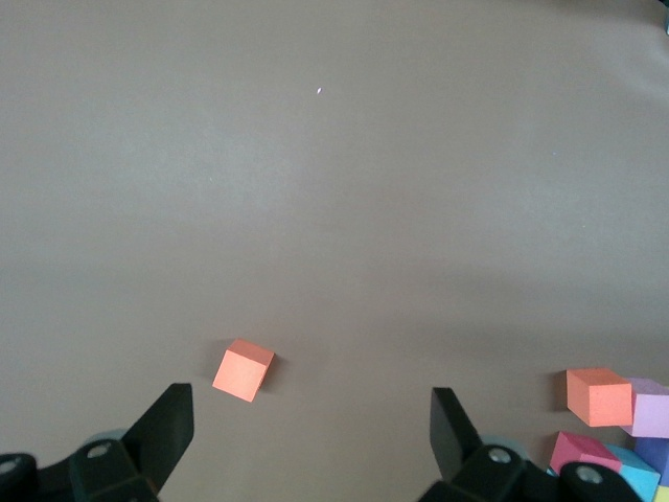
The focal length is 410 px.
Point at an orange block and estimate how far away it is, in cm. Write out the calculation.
Location: (245, 363)
Edge pixels: (232, 394), (253, 344)
Span in pixels = √((253 − 232)² + (394 − 344)²) = 54 px
True span ≈ 7.7 cm
Depth = focal length × true span ÷ span in pixels = 410 × 7.7 ÷ 54 = 58.5 cm
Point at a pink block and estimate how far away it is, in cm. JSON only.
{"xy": [572, 447], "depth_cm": 60.1}
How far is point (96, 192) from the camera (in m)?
0.615
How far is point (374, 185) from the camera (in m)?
0.604
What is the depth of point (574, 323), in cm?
61.7
